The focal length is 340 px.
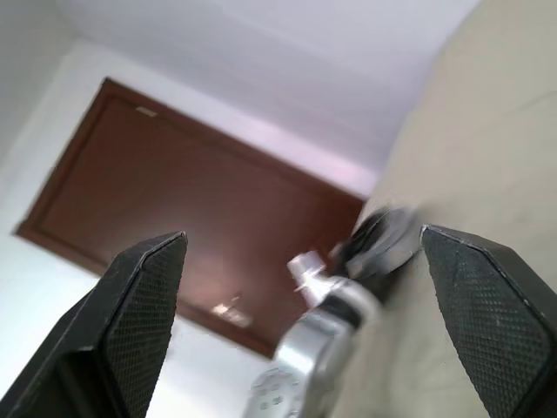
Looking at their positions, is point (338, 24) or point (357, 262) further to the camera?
point (338, 24)

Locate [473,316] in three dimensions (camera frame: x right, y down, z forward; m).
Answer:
(0.046, 0.025, 0.077)

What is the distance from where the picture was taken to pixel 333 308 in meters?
0.333

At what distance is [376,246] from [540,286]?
13.22 inches

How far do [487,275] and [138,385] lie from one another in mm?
77

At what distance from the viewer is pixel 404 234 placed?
0.394 m

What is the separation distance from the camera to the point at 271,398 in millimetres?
278

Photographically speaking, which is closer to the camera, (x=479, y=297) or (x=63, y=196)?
(x=479, y=297)

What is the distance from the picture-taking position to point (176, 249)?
98 mm

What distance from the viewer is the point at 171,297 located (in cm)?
9.1

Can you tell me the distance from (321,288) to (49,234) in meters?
1.284

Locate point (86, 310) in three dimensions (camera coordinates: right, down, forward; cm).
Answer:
(-3.5, 1.9, 6.4)

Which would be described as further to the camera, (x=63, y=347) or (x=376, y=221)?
(x=376, y=221)

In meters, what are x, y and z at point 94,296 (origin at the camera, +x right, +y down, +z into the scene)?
(-0.035, 0.017, 0.067)

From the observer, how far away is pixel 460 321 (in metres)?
0.082

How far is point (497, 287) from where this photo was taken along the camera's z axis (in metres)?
0.070

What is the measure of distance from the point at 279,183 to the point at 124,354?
1320mm

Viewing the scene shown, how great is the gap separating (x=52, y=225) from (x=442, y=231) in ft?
4.899

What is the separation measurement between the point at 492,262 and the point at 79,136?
59.96 inches

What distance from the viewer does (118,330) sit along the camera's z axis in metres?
0.063

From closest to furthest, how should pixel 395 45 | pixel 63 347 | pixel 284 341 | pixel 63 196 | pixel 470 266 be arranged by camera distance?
pixel 63 347 < pixel 470 266 < pixel 284 341 < pixel 395 45 < pixel 63 196

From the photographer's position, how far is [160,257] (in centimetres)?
8.4

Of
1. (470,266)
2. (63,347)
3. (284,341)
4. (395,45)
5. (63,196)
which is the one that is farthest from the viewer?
(63,196)
